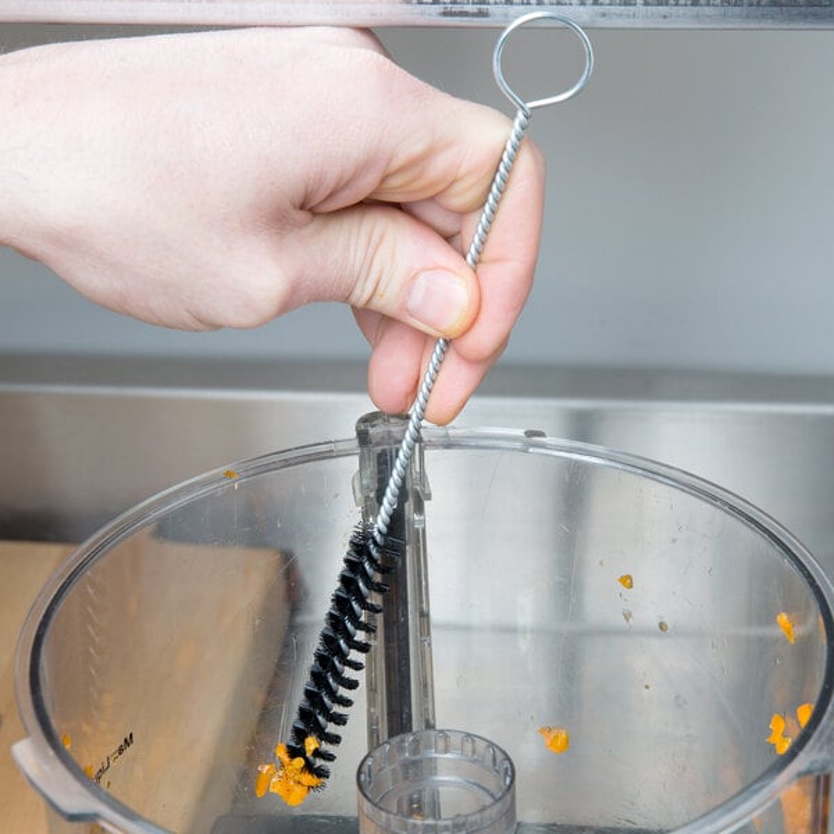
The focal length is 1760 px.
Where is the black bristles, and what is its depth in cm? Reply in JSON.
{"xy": [339, 652], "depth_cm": 46.6}
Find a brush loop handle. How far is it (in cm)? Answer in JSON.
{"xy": [474, 249], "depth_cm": 43.6}
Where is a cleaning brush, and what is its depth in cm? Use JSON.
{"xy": [367, 535], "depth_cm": 46.5}
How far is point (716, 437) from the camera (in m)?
0.595
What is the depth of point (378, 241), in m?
0.444
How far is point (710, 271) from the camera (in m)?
0.593
